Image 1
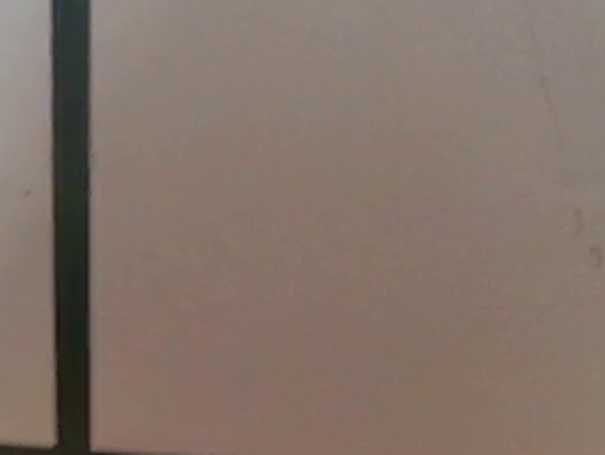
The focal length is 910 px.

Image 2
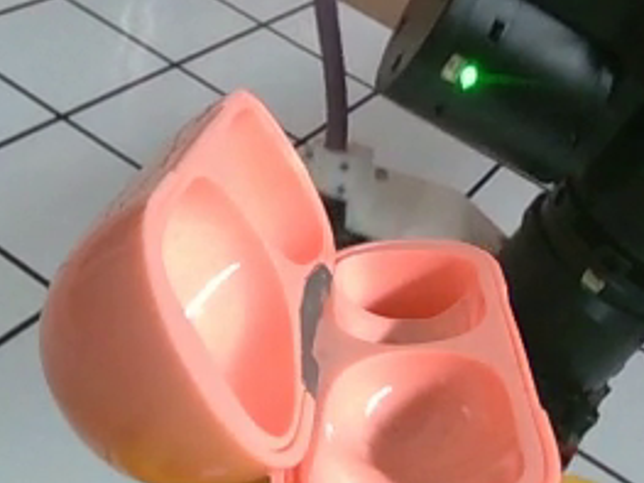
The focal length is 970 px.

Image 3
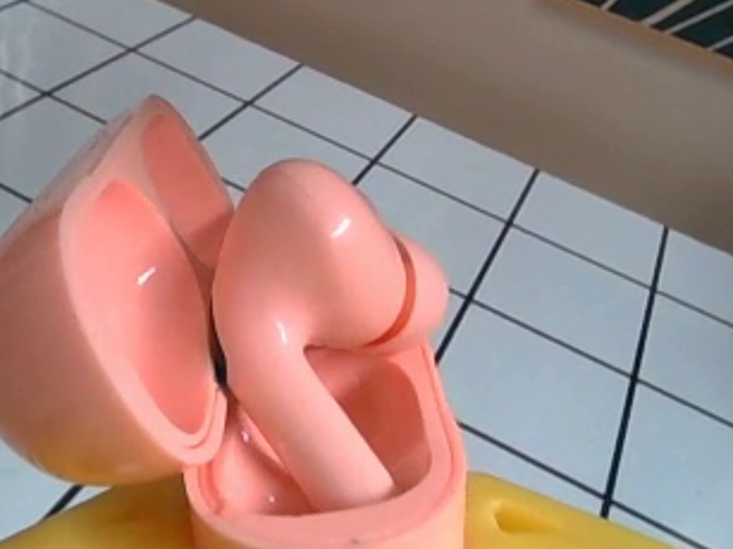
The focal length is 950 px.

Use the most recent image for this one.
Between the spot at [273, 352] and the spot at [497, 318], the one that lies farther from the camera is the spot at [497, 318].
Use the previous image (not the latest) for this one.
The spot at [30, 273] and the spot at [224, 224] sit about 0.393m from each other.
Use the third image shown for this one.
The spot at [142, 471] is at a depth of 0.073m.
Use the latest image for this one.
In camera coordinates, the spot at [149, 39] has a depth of 0.698m.
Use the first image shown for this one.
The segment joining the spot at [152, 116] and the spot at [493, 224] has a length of 0.034m.
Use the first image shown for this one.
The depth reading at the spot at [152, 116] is 0.089m.
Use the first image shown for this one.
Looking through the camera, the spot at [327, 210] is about 0.090m away.
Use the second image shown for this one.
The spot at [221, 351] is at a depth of 0.077m.
